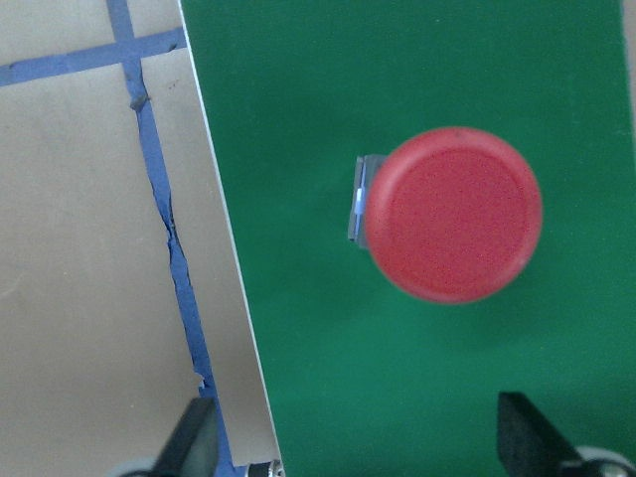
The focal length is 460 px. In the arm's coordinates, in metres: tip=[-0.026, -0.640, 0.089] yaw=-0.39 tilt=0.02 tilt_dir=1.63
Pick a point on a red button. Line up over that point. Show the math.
Red button: pixel (453, 209)
Where the gripper would land: (350, 381)
Error right in the image: about 0.026 m
Error up in the image: about 0.067 m
Image right, in the arm's axes = (cos(yaw), sin(yaw)) = (cos(-0.39), sin(-0.39)) = (0.925, -0.380)
Image up, in the arm's axes = (-sin(yaw), cos(yaw)) = (0.380, 0.925)
Move = error right * image right + error up * image up = 0.026 * (0.925, -0.380) + 0.067 * (0.380, 0.925) = (0.050, 0.052) m
Goal = tip + move = (-0.026, -0.640) + (0.050, 0.052) = (0.024, -0.588) m
Distance to move = sqrt(0.050^2 + 0.052^2) = 0.072 m
Lined up already (within 0.02 m)? 0.072 >= 0.02, so no
